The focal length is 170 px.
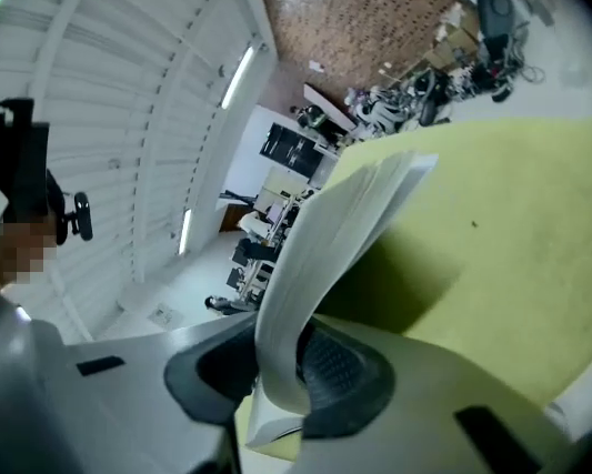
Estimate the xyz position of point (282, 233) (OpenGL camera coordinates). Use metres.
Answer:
(-0.181, 0.046, -2.284)

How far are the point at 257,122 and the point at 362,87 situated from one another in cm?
574.1

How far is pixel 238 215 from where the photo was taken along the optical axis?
5356 millimetres

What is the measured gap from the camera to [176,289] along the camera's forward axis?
2.762 m

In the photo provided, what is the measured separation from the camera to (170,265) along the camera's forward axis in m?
3.140

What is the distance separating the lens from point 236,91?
2.320 meters

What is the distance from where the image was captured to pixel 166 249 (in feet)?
9.993

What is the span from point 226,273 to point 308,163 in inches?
238.00

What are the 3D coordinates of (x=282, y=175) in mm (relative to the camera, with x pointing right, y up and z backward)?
(-394, 1885, -4989)

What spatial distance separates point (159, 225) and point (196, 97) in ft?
7.475

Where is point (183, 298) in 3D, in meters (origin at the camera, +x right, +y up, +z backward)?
(-2.132, -1.187, -2.719)

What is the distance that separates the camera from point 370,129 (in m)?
2.341

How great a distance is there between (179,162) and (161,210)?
2.948 feet

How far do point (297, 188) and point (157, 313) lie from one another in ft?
15.401

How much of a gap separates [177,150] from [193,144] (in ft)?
1.344

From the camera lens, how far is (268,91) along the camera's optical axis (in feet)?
14.203

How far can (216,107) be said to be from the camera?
229.2 centimetres

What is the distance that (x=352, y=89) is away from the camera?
8.262 feet

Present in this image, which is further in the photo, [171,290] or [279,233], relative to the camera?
[171,290]

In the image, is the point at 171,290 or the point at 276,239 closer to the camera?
the point at 276,239

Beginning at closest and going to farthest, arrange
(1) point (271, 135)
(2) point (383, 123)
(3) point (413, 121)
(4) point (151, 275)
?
(3) point (413, 121)
(2) point (383, 123)
(4) point (151, 275)
(1) point (271, 135)

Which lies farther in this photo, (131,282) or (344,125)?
(344,125)

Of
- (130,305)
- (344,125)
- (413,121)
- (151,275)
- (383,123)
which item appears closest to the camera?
(413,121)
